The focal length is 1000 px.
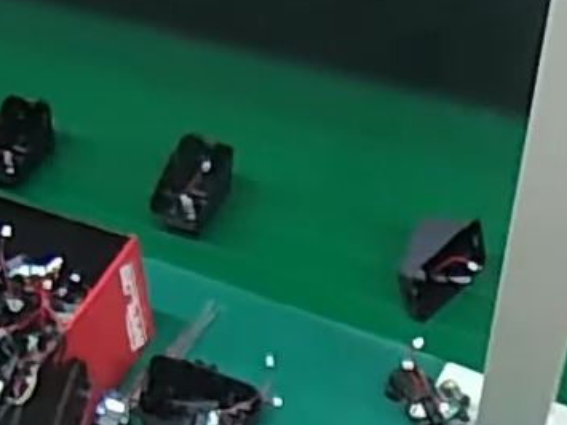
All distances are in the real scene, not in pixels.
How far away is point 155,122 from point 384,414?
31.5cm

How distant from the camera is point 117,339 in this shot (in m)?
0.588

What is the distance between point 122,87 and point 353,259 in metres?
0.263

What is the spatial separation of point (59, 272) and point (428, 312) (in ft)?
0.774

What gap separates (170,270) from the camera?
664mm

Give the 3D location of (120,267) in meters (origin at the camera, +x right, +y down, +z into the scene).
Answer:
(-0.094, 0.032, 0.576)

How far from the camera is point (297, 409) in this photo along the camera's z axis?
587 mm

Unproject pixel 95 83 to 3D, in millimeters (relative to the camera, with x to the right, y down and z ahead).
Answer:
(-155, -105, 819)

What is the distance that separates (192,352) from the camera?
2.045ft

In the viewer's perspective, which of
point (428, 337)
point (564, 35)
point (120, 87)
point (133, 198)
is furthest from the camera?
point (120, 87)

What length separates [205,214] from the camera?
70.3 cm

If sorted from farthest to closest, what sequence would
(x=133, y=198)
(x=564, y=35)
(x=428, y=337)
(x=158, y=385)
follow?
(x=133, y=198), (x=428, y=337), (x=158, y=385), (x=564, y=35)

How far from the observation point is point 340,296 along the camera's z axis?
657 mm

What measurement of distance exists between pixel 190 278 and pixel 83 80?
248 mm

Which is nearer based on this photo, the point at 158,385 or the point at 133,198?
the point at 158,385

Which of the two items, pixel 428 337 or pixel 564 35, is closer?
pixel 564 35

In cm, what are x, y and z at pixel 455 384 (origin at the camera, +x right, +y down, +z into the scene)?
(10.1, 10.1, 59.5)

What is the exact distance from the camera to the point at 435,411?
57.3 centimetres

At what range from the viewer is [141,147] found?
759 millimetres

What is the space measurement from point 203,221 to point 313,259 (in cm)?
8.3

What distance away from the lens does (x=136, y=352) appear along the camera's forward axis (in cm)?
61.6

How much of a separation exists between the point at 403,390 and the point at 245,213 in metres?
0.186

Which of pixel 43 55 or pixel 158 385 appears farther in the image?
pixel 43 55
